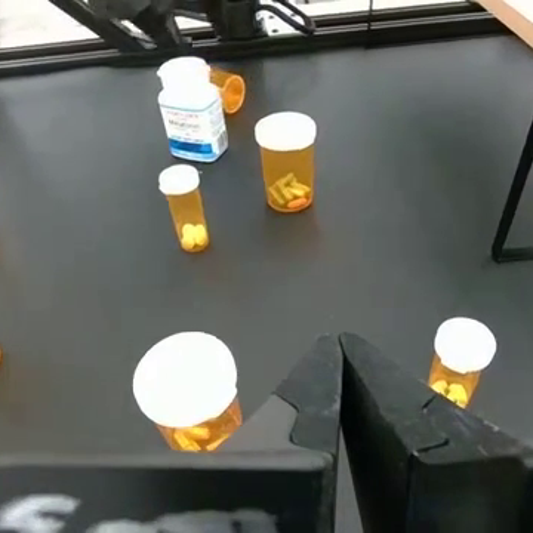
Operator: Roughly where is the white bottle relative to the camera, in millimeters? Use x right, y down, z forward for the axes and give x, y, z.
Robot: -85, -146, 408
